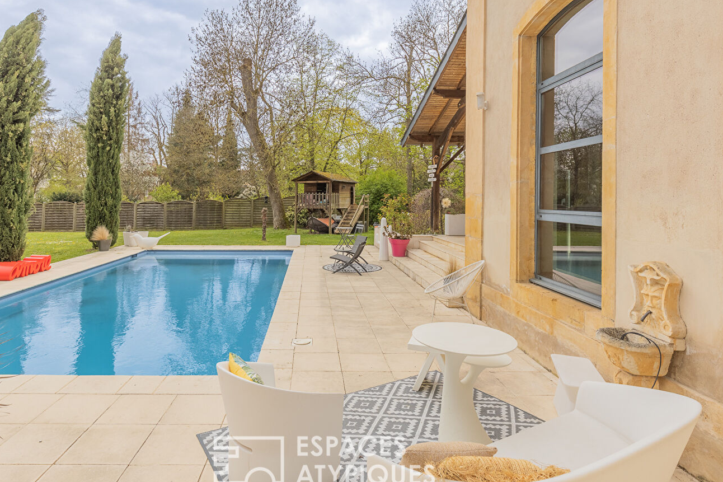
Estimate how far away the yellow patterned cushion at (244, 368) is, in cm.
208.6
